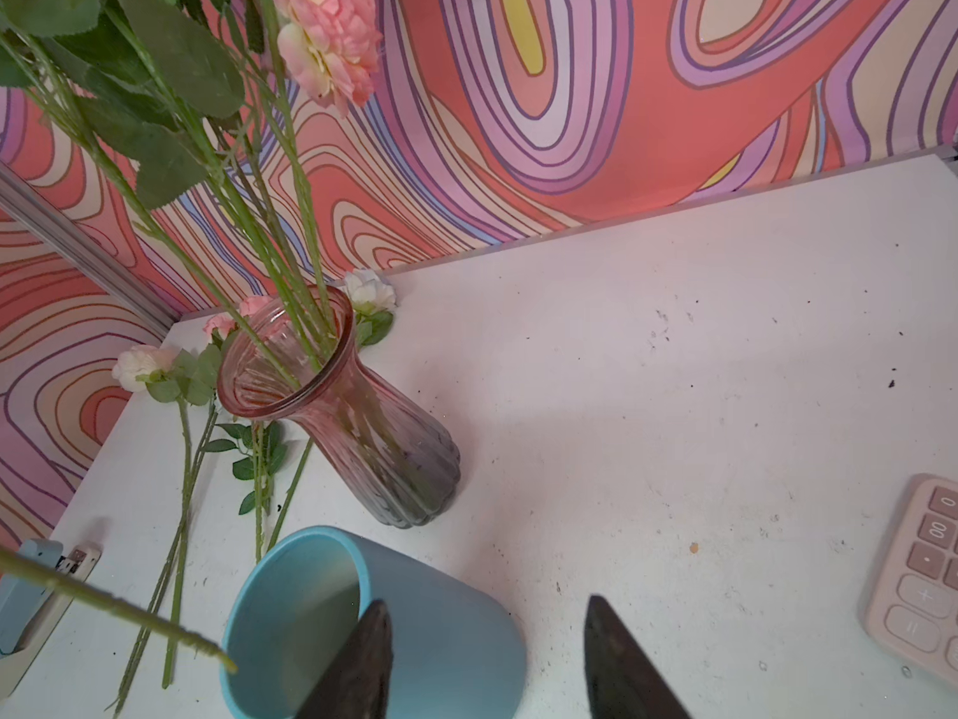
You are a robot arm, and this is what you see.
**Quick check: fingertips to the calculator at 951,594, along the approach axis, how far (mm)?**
121 millimeters.

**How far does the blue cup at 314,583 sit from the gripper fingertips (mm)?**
160 millimeters.

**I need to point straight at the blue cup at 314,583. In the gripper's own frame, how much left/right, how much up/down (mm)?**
88 millimeters to the left / 99 millimeters down.

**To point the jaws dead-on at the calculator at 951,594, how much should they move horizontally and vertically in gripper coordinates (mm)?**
290 millimeters to the right / 143 millimeters down.

